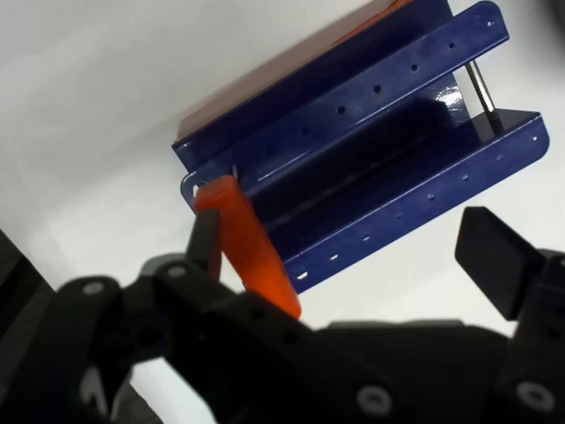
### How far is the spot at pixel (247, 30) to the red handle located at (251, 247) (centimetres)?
I get 18.0 centimetres.

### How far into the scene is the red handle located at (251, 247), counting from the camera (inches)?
I'd say 6.8 inches.

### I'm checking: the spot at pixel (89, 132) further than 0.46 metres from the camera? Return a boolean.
false

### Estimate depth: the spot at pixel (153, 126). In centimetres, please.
It's 29.9 centimetres away.

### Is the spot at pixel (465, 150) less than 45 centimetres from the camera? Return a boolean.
true

